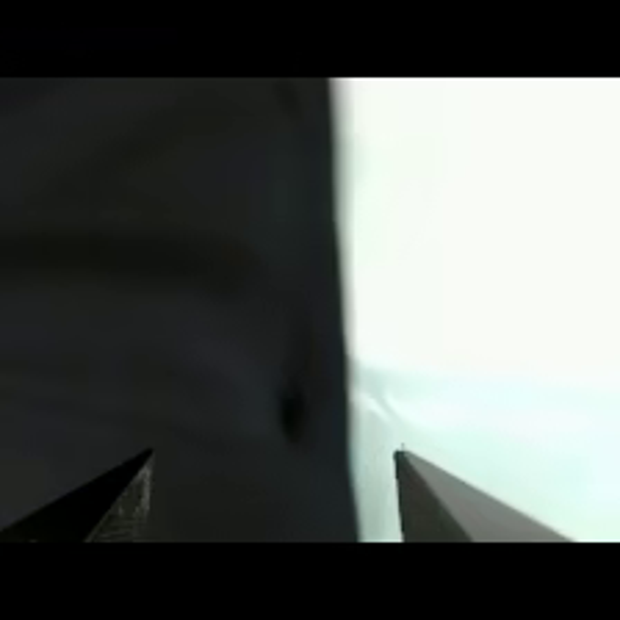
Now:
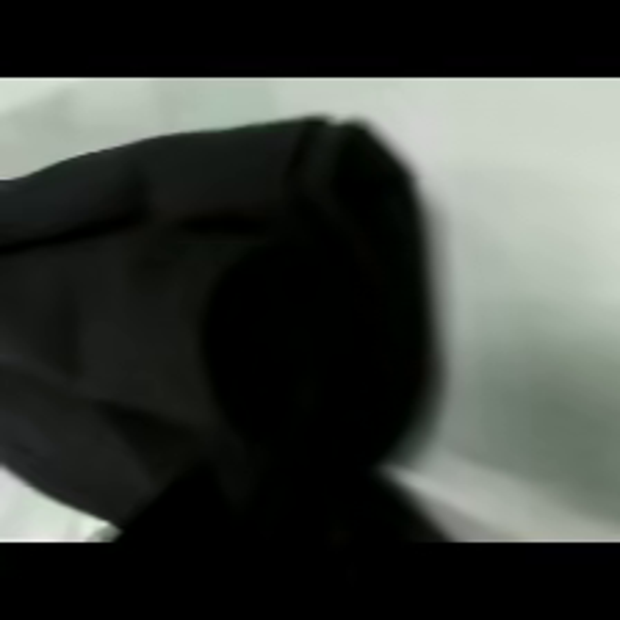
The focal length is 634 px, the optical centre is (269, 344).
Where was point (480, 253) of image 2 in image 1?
[354, 109]
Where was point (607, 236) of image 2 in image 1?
[428, 94]
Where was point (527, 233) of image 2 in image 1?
[384, 94]
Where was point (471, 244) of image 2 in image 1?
[350, 103]
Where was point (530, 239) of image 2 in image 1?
[385, 98]
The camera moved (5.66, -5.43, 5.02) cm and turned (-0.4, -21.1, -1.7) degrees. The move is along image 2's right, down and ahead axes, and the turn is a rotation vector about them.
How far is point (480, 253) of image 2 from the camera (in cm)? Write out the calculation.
In image 1: (354, 109)
Lens distortion: small
Without the rotation = (354, 109) rotated by (0.4, 21.1, 1.7) degrees = (626, 79)
Parallax in y = 79 − 253 = -174 px
Pixels from centre = 79 − 344 = -265 px
Depth = (focal length × move down − pixels from centre × move ahead) ÷ parallax = (634 × (-5.43) − (-265) × 5.02) ÷ (-174) = (-3442.62 − (-1330.3)) ÷ (-174) = -2112.32 ÷ (-174) = 12.1 cm
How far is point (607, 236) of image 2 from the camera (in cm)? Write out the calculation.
In image 1: (428, 94)
Lens distortion: small
Without the rotation = (428, 94) rotated by (0.4, 21.1, 1.7) degrees = (727, 50)
Parallax in y = 50 − 236 = -186 px
Pixels from centre = 50 − 344 = -294 px
Depth = (focal length × move down − pixels from centre × move ahead) ÷ parallax = (634 × (-5.43) − (-294) × 5.02) ÷ (-186) = (-3442.62 − (-1475.88)) ÷ (-186) = -1966.74 ÷ (-186) = 10.6 cm
